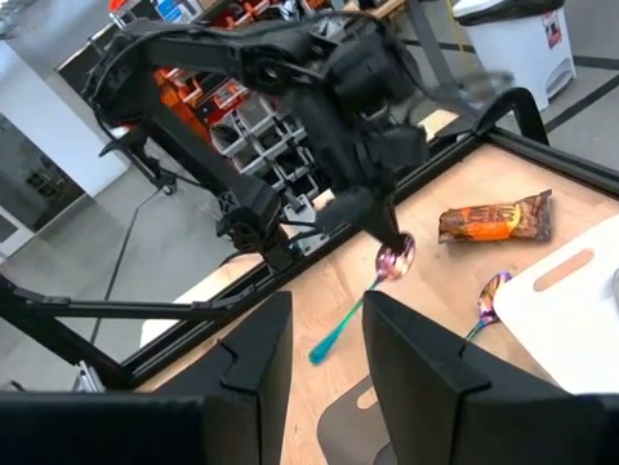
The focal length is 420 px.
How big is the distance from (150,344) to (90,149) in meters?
4.852

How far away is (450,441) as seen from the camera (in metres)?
0.062

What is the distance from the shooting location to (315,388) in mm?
498

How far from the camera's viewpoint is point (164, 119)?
554 mm

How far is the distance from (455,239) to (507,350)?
0.525 ft

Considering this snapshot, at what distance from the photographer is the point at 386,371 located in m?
0.087

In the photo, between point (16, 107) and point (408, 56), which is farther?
point (16, 107)

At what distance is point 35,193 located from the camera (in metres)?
4.790

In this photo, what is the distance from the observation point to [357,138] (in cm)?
43.9

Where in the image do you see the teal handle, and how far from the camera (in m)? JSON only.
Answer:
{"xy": [330, 340], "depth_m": 0.541}

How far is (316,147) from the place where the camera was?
1.481ft

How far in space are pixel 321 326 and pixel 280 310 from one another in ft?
1.611

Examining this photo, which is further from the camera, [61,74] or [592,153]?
[61,74]

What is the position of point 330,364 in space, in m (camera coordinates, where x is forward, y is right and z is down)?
(0.511, 0.025, 0.162)

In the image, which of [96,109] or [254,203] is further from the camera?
[254,203]

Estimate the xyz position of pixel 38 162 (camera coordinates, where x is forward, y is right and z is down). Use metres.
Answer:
(4.680, -3.191, -0.827)

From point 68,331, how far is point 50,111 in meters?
4.893

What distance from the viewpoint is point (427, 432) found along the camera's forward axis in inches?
2.74
